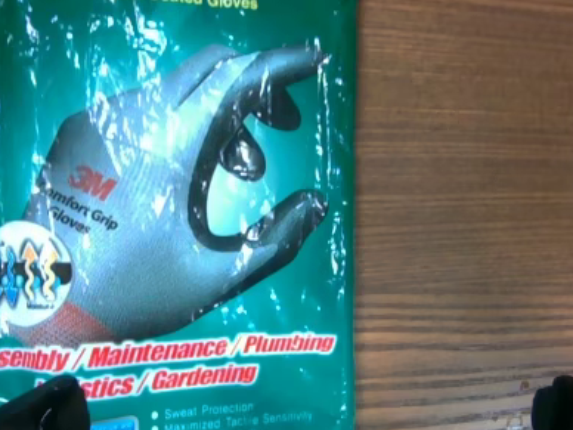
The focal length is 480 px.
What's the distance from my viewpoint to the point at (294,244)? about 16.6 cm
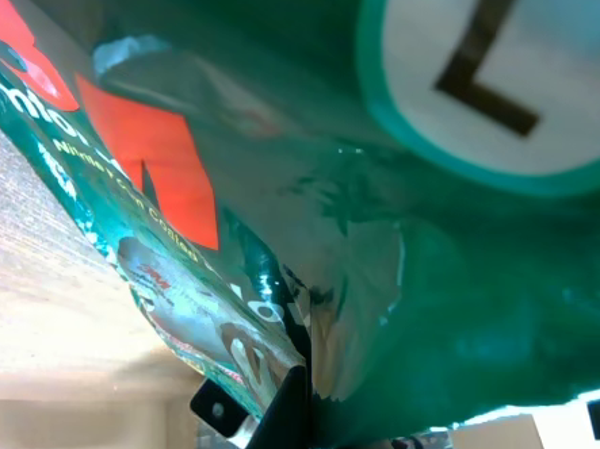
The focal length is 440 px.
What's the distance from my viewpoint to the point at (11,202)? about 18.1 cm
